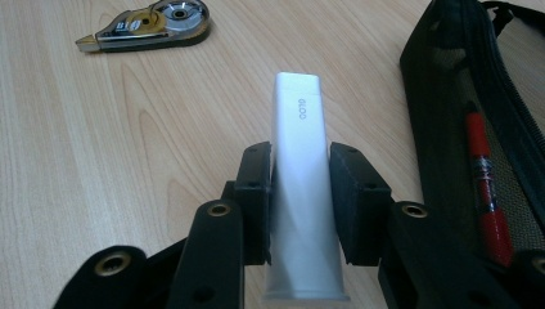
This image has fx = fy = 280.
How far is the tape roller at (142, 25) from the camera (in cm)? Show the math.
Real span: about 8.2 cm
Edges: (99, 30), (208, 19)
Apparent span = sqrt((208 - 99)^2 + (30 - 19)^2) = 110 px
Distance from the camera = focal length * real span / apparent span = 280 * 8.2 / 110 = 20.9 cm
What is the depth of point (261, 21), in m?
0.255
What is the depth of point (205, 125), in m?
0.191
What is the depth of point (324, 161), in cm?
10.7
